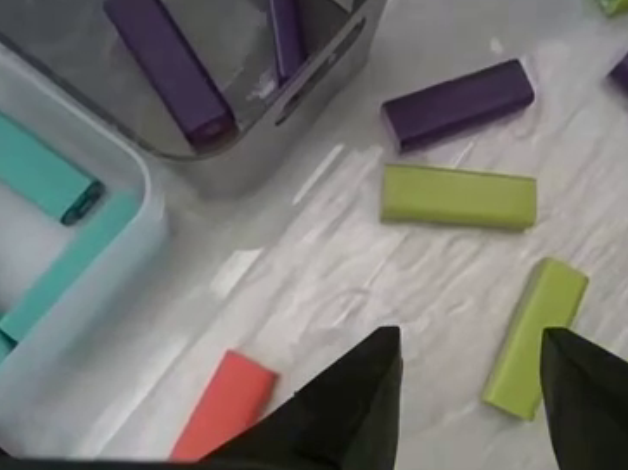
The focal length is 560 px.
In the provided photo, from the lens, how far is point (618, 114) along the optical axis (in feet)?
0.939

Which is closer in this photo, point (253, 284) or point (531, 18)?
point (253, 284)

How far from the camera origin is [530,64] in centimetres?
29.3

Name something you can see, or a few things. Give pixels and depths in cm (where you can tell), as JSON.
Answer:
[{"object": "red block", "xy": [222, 408], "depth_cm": 24.3}, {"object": "green block", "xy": [535, 336]}]

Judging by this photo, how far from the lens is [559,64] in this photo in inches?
11.53

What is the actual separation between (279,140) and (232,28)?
3.14 inches

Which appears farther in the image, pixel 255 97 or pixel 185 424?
pixel 255 97

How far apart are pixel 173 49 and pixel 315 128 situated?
0.246 feet

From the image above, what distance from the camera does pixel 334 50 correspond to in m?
0.250

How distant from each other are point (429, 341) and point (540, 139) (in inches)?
4.83

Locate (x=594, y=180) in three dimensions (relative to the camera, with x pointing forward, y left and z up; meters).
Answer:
(0.278, -0.148, 0.029)

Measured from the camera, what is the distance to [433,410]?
25.5 cm

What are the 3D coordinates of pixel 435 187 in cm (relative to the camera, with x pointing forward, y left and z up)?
(26.4, -5.8, 2.3)

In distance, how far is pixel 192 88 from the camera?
277 mm

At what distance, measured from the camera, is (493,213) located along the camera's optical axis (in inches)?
10.29

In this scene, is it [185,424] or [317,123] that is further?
[317,123]

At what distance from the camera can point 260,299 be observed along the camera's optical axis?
268mm
